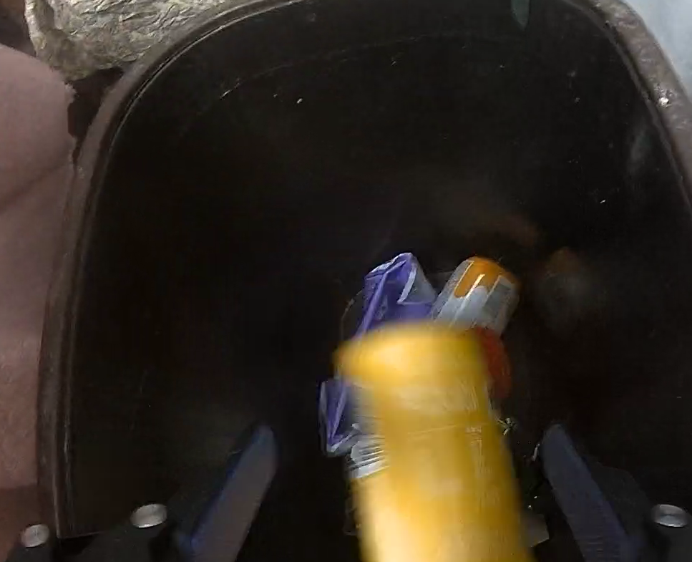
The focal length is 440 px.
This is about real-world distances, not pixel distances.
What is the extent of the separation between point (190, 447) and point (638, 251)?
196 millimetres

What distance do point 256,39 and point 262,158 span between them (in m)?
0.073

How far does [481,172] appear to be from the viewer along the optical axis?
25.1 cm

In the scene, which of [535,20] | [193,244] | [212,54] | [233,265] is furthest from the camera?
[233,265]

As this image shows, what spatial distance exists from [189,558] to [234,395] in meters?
0.159

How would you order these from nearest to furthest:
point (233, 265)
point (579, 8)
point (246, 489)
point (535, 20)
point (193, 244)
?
1. point (246, 489)
2. point (579, 8)
3. point (535, 20)
4. point (193, 244)
5. point (233, 265)

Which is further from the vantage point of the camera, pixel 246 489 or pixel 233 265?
pixel 233 265

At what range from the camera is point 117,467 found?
13.1cm

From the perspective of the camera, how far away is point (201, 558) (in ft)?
0.224

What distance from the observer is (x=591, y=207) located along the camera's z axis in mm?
164

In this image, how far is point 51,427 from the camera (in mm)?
110

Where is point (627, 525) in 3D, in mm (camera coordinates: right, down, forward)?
(49, 43, 57)

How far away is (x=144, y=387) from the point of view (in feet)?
0.523

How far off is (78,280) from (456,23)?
7.23 inches

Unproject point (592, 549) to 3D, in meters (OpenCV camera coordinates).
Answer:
(0.047, 0.053, 0.064)

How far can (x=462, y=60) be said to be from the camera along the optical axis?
0.616 feet

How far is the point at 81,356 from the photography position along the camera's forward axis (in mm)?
128

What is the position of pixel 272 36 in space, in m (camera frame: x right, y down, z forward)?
(-0.037, -0.112, 0.180)

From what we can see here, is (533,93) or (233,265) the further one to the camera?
(233,265)

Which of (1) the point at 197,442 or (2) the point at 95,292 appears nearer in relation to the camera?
(2) the point at 95,292

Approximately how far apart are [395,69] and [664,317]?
167 millimetres

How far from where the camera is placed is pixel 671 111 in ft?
0.291

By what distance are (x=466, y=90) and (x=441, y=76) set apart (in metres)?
0.015
